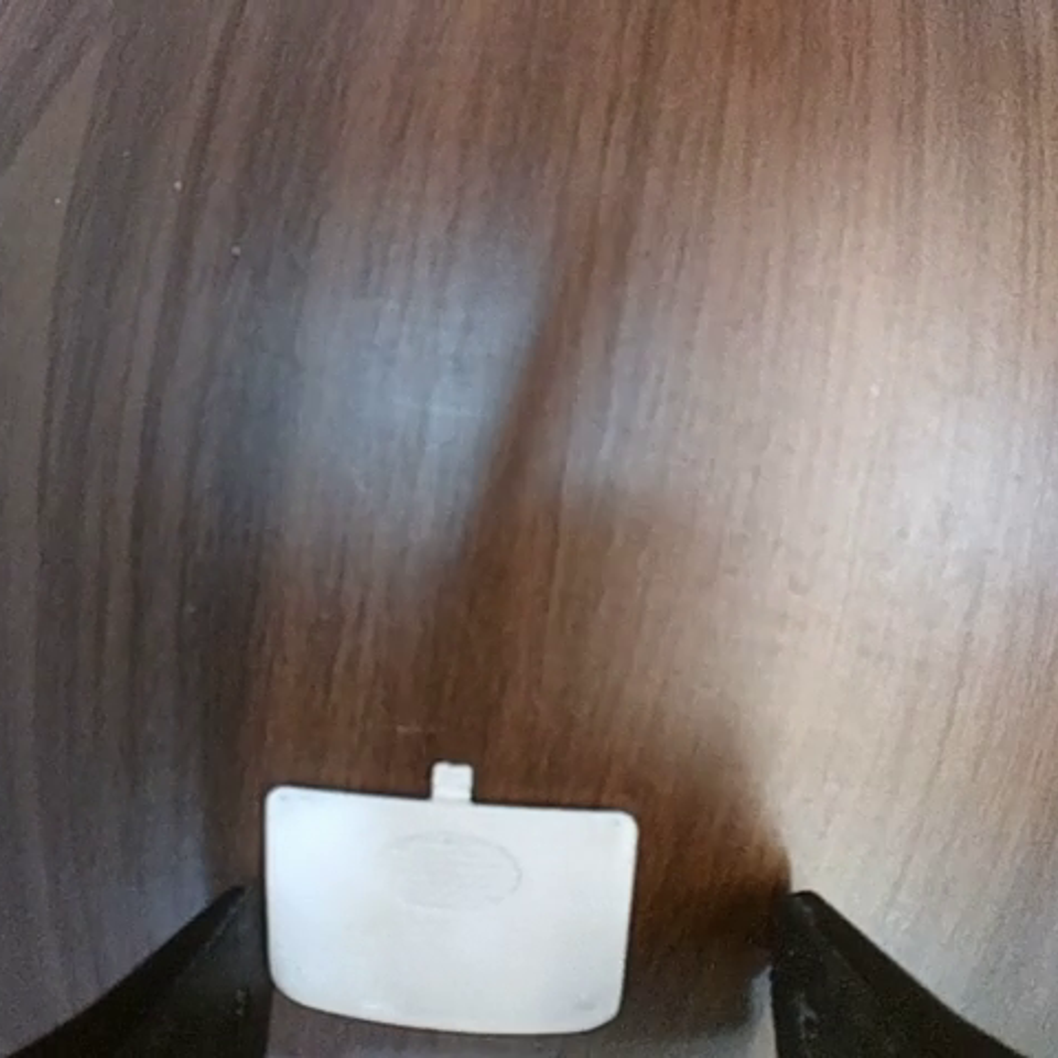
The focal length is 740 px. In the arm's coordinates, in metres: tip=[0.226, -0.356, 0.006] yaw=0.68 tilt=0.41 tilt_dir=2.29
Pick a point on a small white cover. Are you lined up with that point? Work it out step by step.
Small white cover: at (444, 913)
Where the gripper would land: (523, 932)
Offset right in the image: about -0.012 m
Offset up in the image: about 0.003 m
Image right, in the arm's axes = (cos(yaw), sin(yaw)) = (cos(0.68), sin(0.68)) = (0.778, 0.629)
Image up, in the arm's axes = (-sin(yaw), cos(yaw)) = (-0.629, 0.778)
Move = offset right * image right + offset up * image up = -0.012 * (0.778, 0.629) + 0.003 * (-0.629, 0.778) = (-0.011, -0.005) m
New position = tip + move = (0.226, -0.356) + (-0.011, -0.005) = (0.215, -0.361) m
Length of the move = sqrt((-0.011)^2 + (-0.005)^2) = 0.012 m
Lined up (within 0.02 m)? 0.012 < 0.02, so yes
